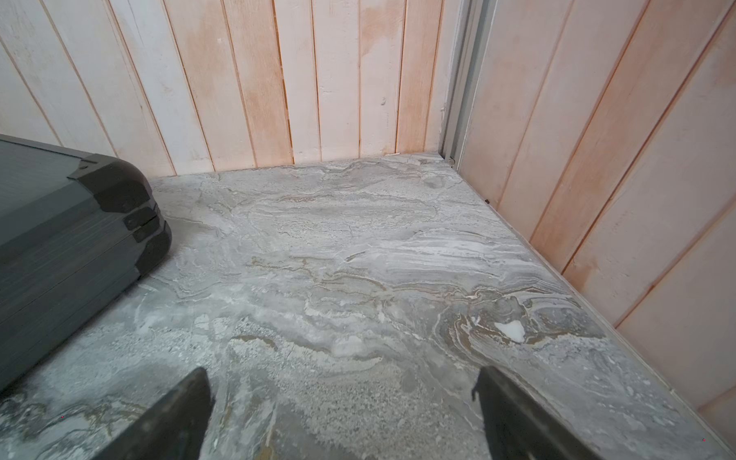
I'm trying to tell which is farther from the camera, the spot at pixel (124, 70) or the spot at pixel (427, 289). Use a full sentence.
Ranking the spot at pixel (124, 70) and the spot at pixel (427, 289) by depth, the farther comes out as the spot at pixel (124, 70).
depth of the spot at pixel (497, 349)
[centimeters] Use a full sentence.
The distance between the lens and the spot at pixel (497, 349) is 22.0 cm.
How far is the spot at pixel (147, 63) from me, looking through this camera, in centimeters? Use a full sentence.
The estimated depth of the spot at pixel (147, 63) from the camera is 36.1 cm.
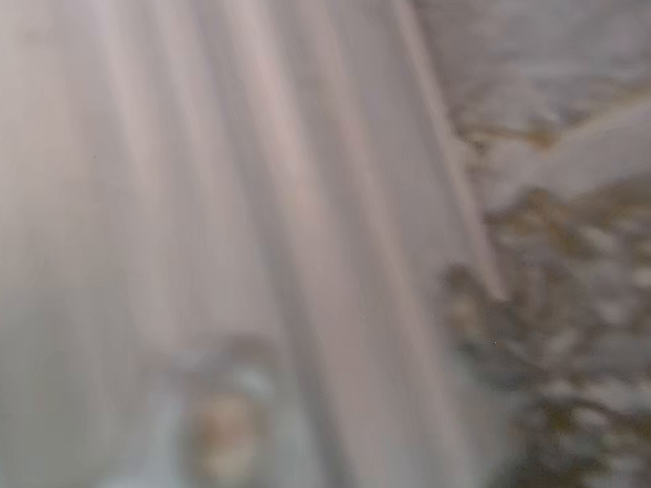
depth of the spot at pixel (541, 309)
[centimeters] Use a full sentence.
The distance between the lens and the spot at pixel (541, 309) is 6.5 cm.
How far is the spot at pixel (650, 8) from me, looking through this camera, in centimeters? Use a full sentence.
The estimated depth of the spot at pixel (650, 8) from the camera is 5.9 cm.
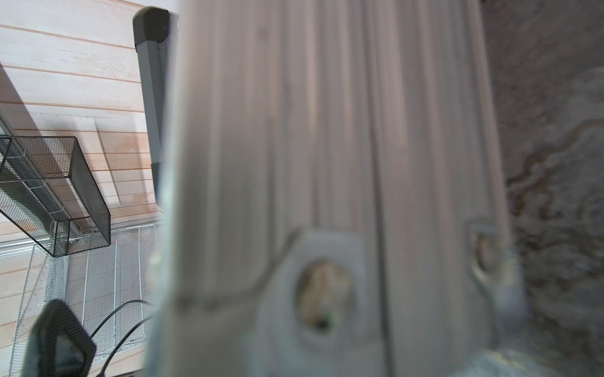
depth of the spot at pixel (67, 370)
[centimeters] Use a full sentence.
The distance between the lens and the spot at pixel (67, 370) is 10.6 cm.
How far is the spot at pixel (505, 69) from me, looking through this camera, in centimeters? Use a full sentence.
The estimated depth of the spot at pixel (505, 69) from the camera is 7.0 cm.
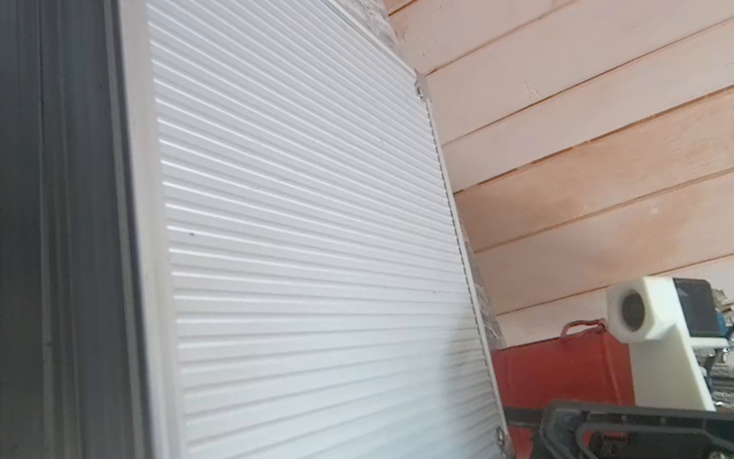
depth of the spot at pixel (550, 389)
[centimeters] Use a full sentence.
The distance between the lens and the spot at pixel (550, 389) is 41.5 cm.
How far is the spot at pixel (390, 205) from me, looking through this camera, in centimeters? Use a full sentence.
The estimated depth of the spot at pixel (390, 205) from the camera is 22.4 cm.
